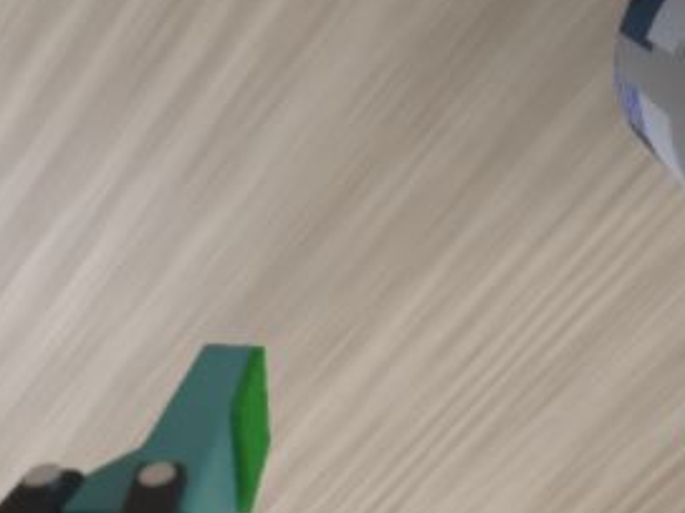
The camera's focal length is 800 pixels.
1. Point 539,46 to point 152,44, how far? Give it in centimetres.
The 3D distance between point 539,46 and point 152,44 comes to 10.6 centimeters.
2. Point 607,322 is less than 10 centimeters from camera, true?
No.
3. What is the distance between the camera and point 334,281? Give it in centimetres.
From the viewpoint of this photo, point 334,281 is 25.3 centimeters away.
4. distance from camera to point 539,46? Give it in centimetres.
Along the camera's viewing axis, point 539,46 is 21.7 centimeters out.
5. Not the pixel distance, the real one: how far is point 529,205 from point 607,322? Give it in centimetres.
distance from point 529,205 to point 607,322 is roughly 5.0 centimeters
6. What depth does the camera see point 529,205 at? Give it in centimetres.
The z-distance from the camera to point 529,205 is 23.8 centimeters.
7. What's the camera's distance to point 544,291? Give it in centimetres.
The distance from the camera to point 544,291 is 25.0 centimeters.
8. Can you estimate how far point 334,281 is from point 544,291? Give it in centimetres.
The real-world distance between point 544,291 and point 334,281 is approximately 6.7 centimeters.
